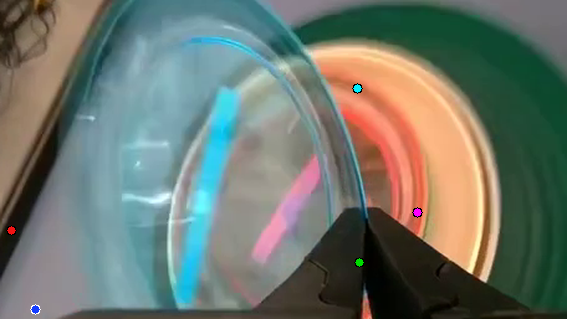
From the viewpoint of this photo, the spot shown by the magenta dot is 19.2 cm away.
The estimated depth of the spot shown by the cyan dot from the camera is 22.6 cm.
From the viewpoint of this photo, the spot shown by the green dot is 7.3 cm away.
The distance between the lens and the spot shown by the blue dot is 35.4 cm.
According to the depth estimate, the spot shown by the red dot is 38.8 cm from the camera.
